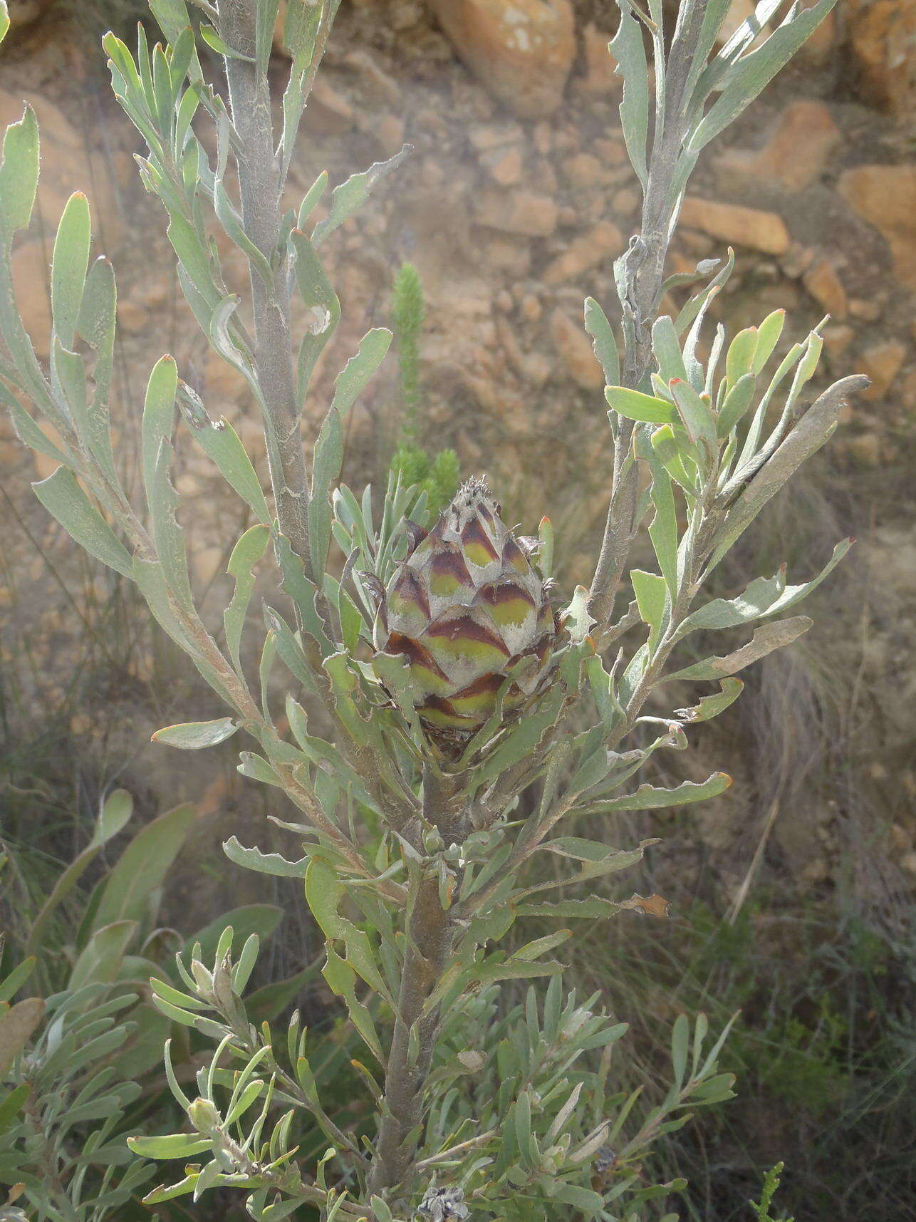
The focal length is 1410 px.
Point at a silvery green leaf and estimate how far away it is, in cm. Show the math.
Location: (333, 439)
Edges: (314, 571), (370, 331)
Size in pixels = sqrt((370 - 314)^2 + (571 - 331)^2) = 246 px
Actual size: about 4.2 cm
Distance = focal length * actual size / size in pixels = 1410 * 4.2 / 246 = 24.1 cm
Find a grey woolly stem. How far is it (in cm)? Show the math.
Location: (409, 1017)
Edges: (391, 1186), (432, 772)
Size in pixels = sqrt((432 - 391)^2 + (1186 - 772)^2) = 416 px
Actual size: about 8.3 cm
Distance = focal length * actual size / size in pixels = 1410 * 8.3 / 416 = 28.1 cm
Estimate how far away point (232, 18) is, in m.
0.24
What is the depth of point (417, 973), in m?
0.27
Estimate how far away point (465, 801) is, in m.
0.26
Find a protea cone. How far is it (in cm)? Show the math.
Location: (468, 616)
Edges: (468, 482), (471, 728)
Size in pixels = sqrt((471 - 468)^2 + (728 - 482)^2) = 246 px
Actual size: about 4.1 cm
Distance = focal length * actual size / size in pixels = 1410 * 4.1 / 246 = 23.5 cm
